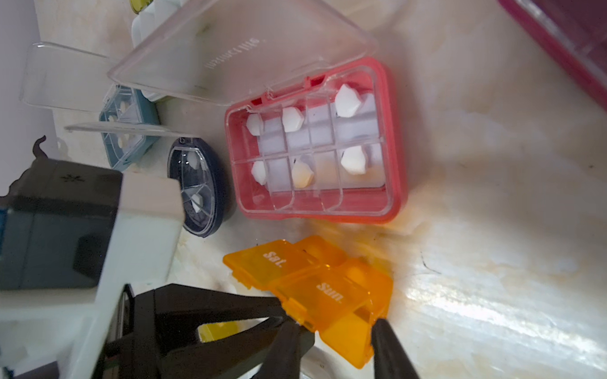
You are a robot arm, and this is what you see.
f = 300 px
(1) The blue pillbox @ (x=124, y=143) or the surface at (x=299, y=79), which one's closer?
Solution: surface at (x=299, y=79)
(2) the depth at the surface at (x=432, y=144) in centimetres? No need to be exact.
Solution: 12
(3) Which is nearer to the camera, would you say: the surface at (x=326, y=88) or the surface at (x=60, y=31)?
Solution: surface at (x=326, y=88)
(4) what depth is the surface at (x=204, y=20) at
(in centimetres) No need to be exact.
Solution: 10
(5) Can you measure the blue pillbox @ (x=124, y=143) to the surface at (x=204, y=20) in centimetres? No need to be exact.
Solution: 29
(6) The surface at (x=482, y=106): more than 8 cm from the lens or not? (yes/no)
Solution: Yes
